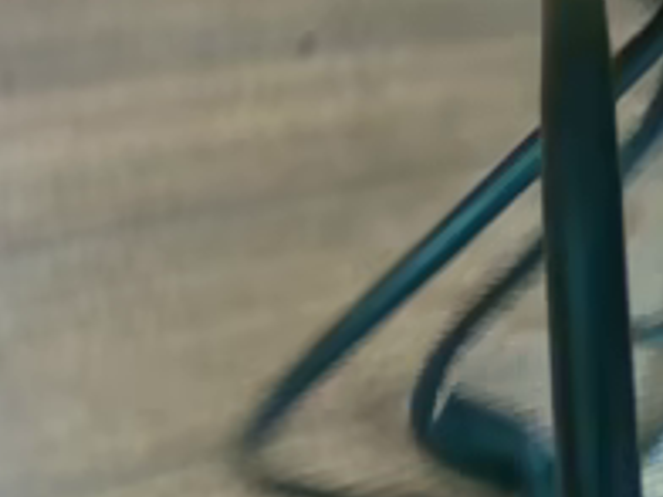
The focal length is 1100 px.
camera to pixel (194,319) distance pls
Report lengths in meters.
0.298 meters
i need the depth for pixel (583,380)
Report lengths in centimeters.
8.5 centimeters
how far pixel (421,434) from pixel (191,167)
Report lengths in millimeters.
92 millimeters
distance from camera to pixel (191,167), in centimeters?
30.7 centimeters
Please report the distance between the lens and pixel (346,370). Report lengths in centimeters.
30.0 centimeters
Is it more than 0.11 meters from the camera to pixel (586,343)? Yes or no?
no
